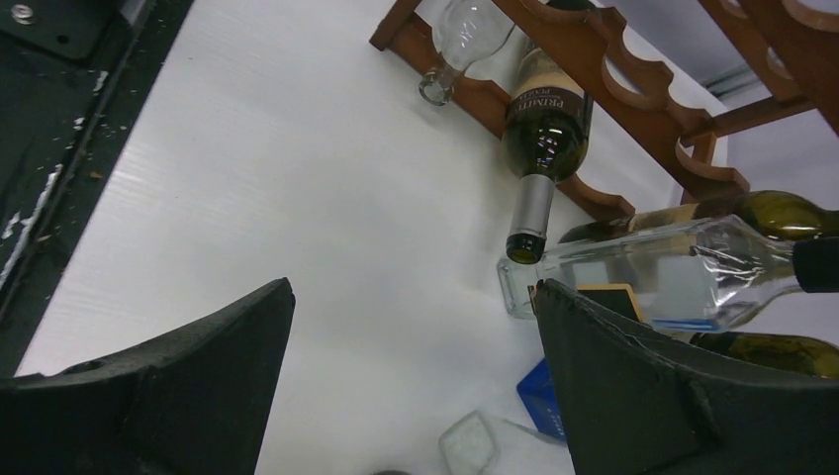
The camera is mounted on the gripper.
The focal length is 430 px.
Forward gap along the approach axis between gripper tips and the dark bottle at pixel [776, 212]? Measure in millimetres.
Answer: 119 mm
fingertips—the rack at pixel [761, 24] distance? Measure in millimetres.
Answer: 259 mm
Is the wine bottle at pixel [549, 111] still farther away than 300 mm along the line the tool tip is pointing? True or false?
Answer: False
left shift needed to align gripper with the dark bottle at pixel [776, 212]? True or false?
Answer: False
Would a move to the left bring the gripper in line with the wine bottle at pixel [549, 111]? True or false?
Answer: False
